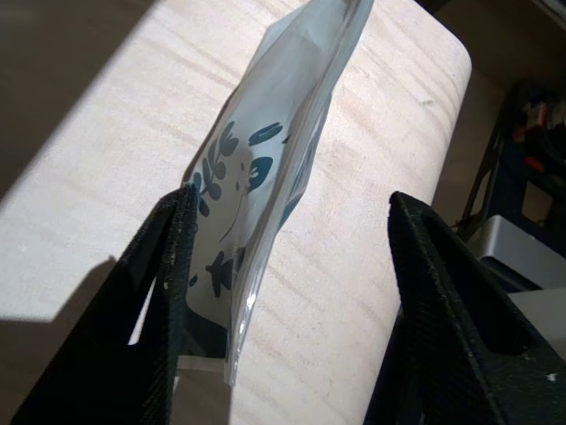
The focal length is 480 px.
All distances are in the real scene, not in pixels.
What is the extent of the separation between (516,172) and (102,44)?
0.512 metres

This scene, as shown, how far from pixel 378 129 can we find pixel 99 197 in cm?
16.8

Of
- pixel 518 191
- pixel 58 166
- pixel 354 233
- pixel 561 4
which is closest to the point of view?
pixel 58 166

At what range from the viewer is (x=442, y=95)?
0.331 meters

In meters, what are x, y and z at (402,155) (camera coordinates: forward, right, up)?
(0.297, 0.072, 0.035)

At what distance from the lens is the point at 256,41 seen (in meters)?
0.266

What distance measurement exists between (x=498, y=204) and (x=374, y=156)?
0.331 meters

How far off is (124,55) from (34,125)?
0.056m

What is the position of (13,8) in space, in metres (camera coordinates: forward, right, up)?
(0.205, -0.119, 0.090)

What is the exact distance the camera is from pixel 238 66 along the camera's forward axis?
0.257m

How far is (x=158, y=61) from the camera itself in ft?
0.765

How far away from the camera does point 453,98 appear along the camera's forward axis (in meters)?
0.338

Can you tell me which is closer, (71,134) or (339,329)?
(71,134)

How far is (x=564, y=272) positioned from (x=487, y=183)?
129mm

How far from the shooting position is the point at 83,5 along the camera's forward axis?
0.727 ft

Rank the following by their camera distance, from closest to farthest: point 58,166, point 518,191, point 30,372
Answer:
point 30,372, point 58,166, point 518,191

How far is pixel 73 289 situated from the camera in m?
0.186

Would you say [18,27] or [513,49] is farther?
[513,49]

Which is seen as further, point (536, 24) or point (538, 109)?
point (536, 24)

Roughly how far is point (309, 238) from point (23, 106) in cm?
14.5

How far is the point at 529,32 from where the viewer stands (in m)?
1.373

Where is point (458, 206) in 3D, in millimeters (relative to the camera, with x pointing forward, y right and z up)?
(593, 210, 8)

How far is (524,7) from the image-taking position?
1.328m
